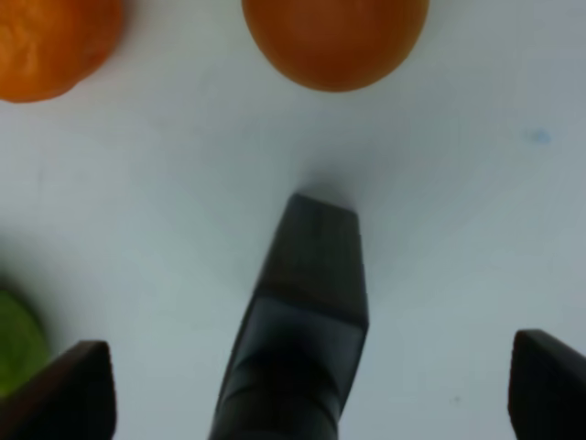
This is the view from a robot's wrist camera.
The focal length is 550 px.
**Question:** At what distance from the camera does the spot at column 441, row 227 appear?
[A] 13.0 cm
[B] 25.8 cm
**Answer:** [B]

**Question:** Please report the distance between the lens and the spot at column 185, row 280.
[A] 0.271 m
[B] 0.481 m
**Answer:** [A]

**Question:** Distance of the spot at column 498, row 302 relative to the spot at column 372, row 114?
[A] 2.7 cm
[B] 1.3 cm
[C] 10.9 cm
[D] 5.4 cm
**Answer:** [C]

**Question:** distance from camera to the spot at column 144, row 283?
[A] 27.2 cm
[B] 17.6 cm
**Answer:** [A]

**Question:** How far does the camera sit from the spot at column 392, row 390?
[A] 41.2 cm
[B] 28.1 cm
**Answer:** [B]

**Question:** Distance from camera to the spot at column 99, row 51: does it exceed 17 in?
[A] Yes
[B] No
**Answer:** [B]

